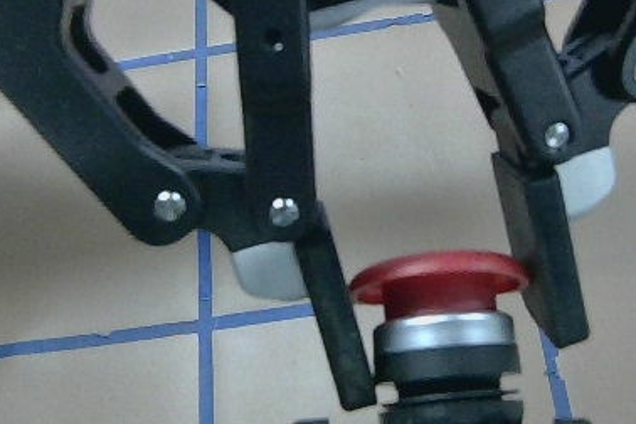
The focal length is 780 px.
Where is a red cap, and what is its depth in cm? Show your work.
Pixel: (456, 281)
Edge pixels: (437, 253), (443, 312)
Span in the image = √((443 − 437)² + (312 − 253)²) = 59 px
True span ≈ 1.1 cm
Distance = focal length × true span ÷ span in the image = 780 × 1.1 ÷ 59 = 14.5 cm
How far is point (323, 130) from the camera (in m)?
0.63
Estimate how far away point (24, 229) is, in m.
0.62
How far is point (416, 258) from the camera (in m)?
0.15
